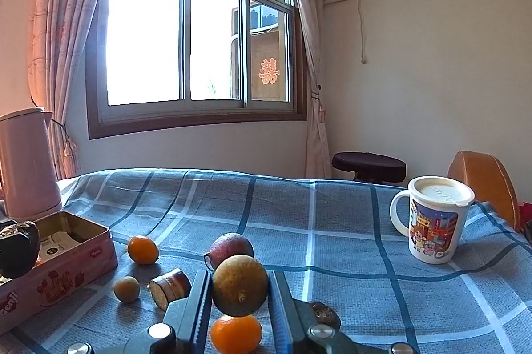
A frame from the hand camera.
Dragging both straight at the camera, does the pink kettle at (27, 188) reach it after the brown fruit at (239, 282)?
yes
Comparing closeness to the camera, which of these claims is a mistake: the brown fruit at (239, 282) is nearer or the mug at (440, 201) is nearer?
the mug is nearer
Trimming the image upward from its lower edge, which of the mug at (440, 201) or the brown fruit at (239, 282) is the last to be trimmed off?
the mug
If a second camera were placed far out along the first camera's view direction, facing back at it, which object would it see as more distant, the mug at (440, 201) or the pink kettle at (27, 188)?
the mug
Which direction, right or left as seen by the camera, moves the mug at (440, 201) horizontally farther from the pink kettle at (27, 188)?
right
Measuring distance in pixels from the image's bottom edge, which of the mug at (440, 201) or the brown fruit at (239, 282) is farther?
the mug
